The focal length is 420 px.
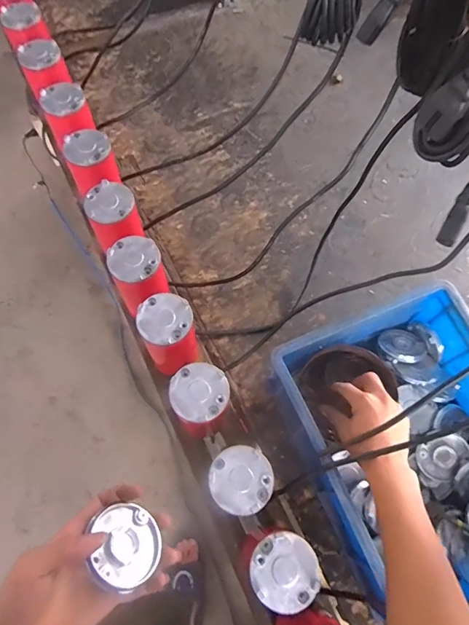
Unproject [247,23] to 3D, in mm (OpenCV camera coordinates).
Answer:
(34, -762, 1108)

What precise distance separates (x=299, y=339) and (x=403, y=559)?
0.29 m

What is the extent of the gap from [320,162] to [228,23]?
50.1cm

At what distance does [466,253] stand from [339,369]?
396mm

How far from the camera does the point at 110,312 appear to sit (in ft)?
5.34

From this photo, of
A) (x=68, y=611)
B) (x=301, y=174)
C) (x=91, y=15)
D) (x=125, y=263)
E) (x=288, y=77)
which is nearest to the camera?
(x=68, y=611)

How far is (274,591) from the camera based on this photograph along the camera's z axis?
17.82 inches

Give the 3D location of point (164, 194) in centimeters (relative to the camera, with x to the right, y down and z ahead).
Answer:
(-14.8, -24.7, 88.3)

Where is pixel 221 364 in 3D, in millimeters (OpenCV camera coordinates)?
(-23, 89, 720)

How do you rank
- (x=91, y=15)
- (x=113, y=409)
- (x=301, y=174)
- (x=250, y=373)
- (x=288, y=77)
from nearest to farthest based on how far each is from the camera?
(x=250, y=373)
(x=301, y=174)
(x=288, y=77)
(x=91, y=15)
(x=113, y=409)

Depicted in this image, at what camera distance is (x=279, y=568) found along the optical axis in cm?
46.1

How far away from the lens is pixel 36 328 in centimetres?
160.8

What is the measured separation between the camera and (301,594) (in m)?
0.45

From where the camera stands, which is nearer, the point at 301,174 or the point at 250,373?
the point at 250,373

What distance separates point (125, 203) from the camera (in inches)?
25.65

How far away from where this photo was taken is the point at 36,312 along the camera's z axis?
5.352 feet

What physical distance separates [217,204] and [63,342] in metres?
1.01

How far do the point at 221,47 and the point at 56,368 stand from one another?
117.8cm

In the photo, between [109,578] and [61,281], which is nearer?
[109,578]

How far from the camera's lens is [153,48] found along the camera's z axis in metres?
1.06

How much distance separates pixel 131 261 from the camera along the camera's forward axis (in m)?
0.61
